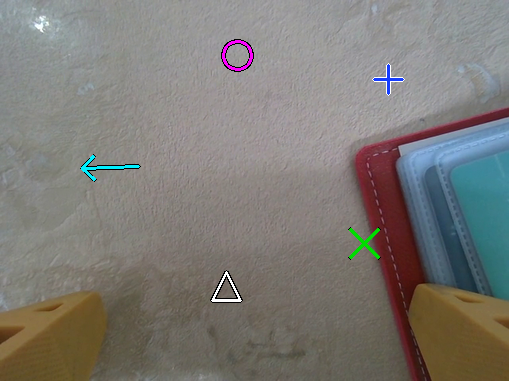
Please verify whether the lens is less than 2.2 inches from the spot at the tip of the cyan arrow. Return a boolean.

false

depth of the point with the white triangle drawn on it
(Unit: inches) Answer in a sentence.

I'd estimate 3.8 inches.

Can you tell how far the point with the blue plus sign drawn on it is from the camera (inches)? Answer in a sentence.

The depth is 3.9 inches.

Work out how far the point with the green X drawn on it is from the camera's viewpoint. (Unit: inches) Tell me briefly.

Around 3.8 inches.

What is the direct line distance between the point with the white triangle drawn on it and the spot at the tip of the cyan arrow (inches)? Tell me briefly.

Approximately 2.4 inches.

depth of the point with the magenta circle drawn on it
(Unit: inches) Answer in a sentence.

I'd say 3.9 inches.

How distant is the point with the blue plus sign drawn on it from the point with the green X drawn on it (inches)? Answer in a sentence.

It comes to 2.1 inches.

